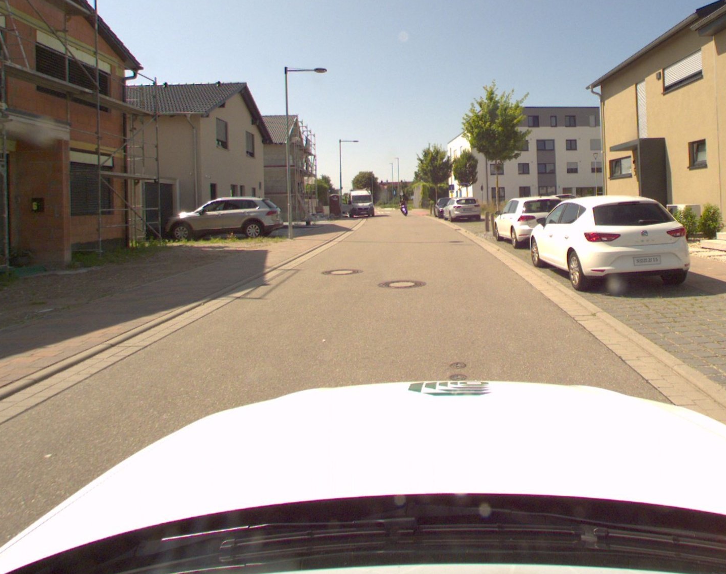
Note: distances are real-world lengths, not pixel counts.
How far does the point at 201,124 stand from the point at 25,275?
1280 centimetres

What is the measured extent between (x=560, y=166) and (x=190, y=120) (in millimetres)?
47598

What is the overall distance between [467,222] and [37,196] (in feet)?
69.3

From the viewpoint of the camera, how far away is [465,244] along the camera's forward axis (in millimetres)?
15530

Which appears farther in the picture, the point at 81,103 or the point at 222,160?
the point at 222,160

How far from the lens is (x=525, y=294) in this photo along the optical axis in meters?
7.38

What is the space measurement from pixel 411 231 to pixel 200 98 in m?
11.5

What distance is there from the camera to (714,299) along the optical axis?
610 centimetres

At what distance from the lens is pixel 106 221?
51.8ft

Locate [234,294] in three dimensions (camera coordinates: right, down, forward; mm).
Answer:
(-2021, 53, 8677)

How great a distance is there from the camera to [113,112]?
15.7 meters

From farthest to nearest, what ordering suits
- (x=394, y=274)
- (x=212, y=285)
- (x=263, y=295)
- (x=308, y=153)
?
(x=308, y=153) > (x=394, y=274) > (x=212, y=285) > (x=263, y=295)

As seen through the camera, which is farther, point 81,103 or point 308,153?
point 308,153

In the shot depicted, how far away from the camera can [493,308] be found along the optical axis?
6687 mm

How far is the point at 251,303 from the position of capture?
786cm

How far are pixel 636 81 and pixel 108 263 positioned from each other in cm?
1809

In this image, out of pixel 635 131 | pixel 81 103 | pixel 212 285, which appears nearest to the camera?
pixel 212 285

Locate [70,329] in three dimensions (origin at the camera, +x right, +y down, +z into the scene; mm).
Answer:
(-3286, 407, 6494)

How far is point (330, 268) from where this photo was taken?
11.3m

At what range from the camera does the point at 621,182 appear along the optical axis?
18541mm

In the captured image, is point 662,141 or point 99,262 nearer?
point 99,262

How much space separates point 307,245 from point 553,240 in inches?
371

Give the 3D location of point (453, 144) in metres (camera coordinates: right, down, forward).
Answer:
(13.16, -19.95, 67.30)
